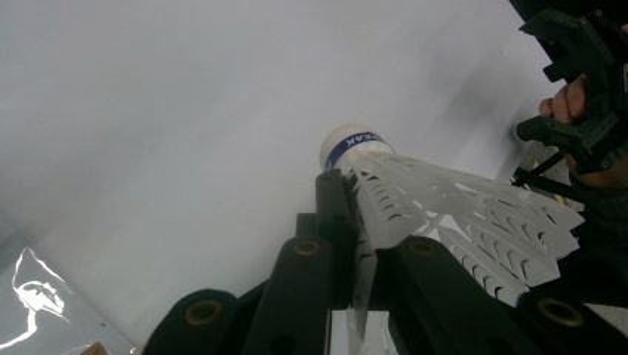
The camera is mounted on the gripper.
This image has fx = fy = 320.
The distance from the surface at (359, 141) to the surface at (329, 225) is 78 mm.
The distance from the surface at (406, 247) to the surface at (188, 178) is 196 mm.
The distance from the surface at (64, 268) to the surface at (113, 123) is 98 mm.
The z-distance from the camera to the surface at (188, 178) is 234 mm.
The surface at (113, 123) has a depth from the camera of 221 mm.
